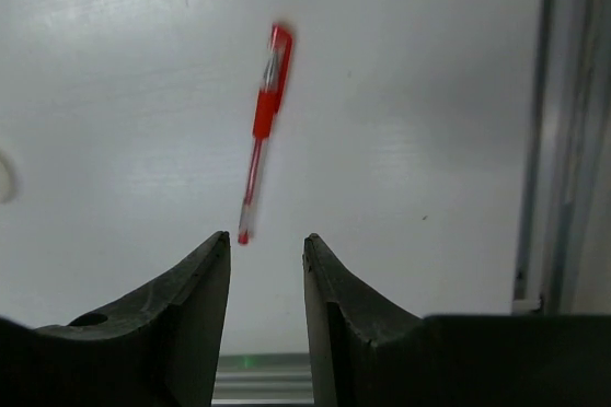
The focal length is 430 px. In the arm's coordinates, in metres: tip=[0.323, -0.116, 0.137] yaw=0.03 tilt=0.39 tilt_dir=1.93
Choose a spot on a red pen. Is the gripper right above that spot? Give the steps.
Red pen: at (264, 135)
Where the gripper would land: (301, 119)
Gap right in the image: about -0.021 m
Gap up in the image: about -0.009 m
Image right, in the arm's axes = (cos(yaw), sin(yaw)) = (cos(0.03), sin(0.03)) = (1.000, 0.030)
Image up, in the arm's axes = (-sin(yaw), cos(yaw)) = (-0.030, 1.000)
Move = gap right * image right + gap up * image up = -0.021 * (1.000, 0.030) + (-0.009) * (-0.030, 1.000) = (-0.021, -0.010) m
Target = tip + move = (0.323, -0.116) + (-0.021, -0.010) = (0.302, -0.126) m
Distance to move = sqrt((-0.021)^2 + (-0.010)^2) = 0.023 m
Lined up (within 0.02 m)? 0.023 >= 0.02, so no
